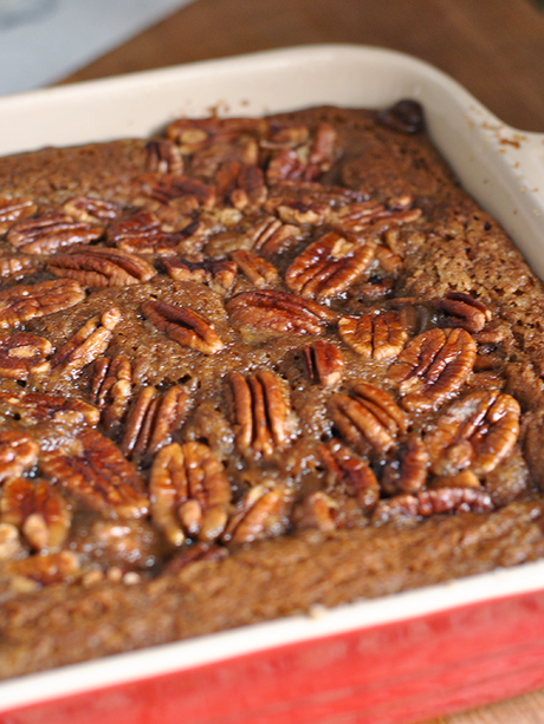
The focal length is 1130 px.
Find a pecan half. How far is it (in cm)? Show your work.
Location: (433, 503)
Edge pixels: (374, 510), (490, 497)
Apparent span = √((490 − 374)² + (510 − 497)²) = 117 px
Real span ≈ 3.1 cm
Depth = focal length × real span / apparent span = 1130 × 3.1 / 117 = 29.9 cm
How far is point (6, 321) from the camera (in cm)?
34.7
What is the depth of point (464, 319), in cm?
34.6
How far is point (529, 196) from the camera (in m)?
0.37
